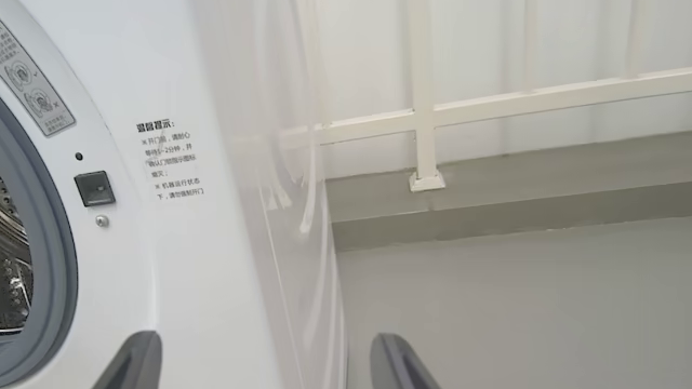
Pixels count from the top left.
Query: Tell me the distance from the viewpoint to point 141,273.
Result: 33.0 cm.
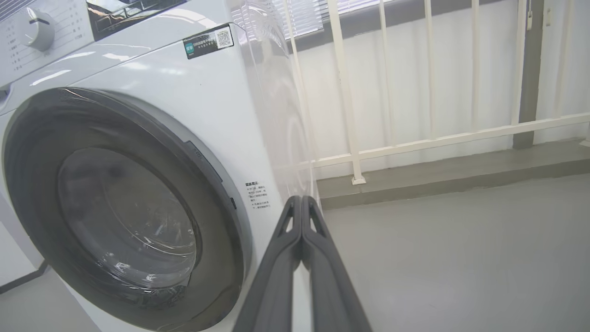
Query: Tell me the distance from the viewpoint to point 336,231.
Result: 96.9 cm.
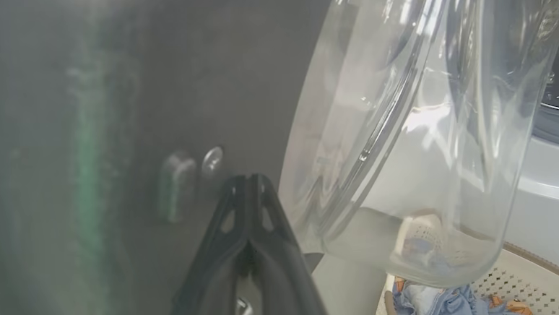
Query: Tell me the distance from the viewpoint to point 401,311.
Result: 56.3 cm.
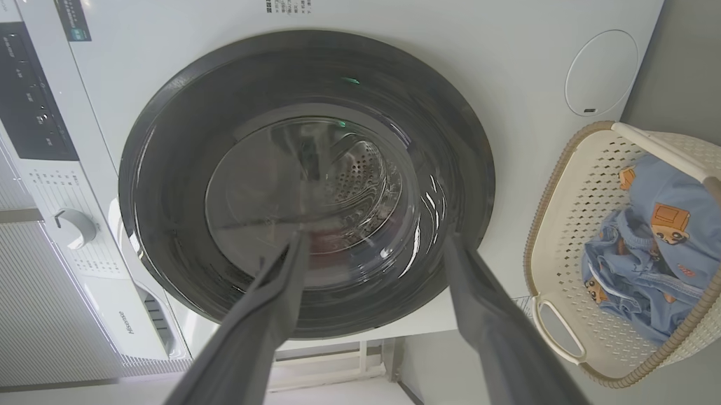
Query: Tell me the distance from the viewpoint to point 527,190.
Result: 49.8 cm.
